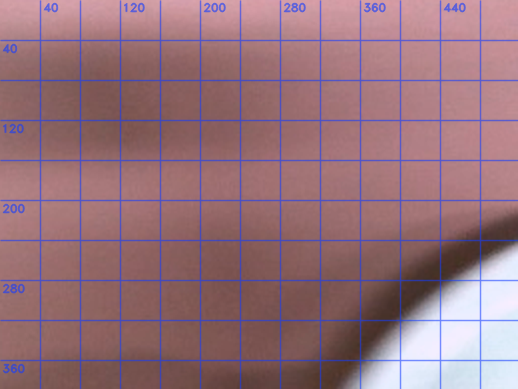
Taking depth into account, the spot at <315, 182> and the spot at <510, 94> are 6 cm apart.
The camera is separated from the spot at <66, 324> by 21 cm.
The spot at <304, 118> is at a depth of 20 cm.
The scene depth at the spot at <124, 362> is 21 cm.
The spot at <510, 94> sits 21 cm from the camera.
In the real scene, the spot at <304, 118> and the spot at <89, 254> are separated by 7 cm, point to point.
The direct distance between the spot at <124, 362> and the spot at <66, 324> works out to 2 cm.
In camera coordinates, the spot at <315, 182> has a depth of 21 cm.
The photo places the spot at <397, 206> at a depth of 21 cm.
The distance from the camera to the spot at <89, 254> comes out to 21 cm.
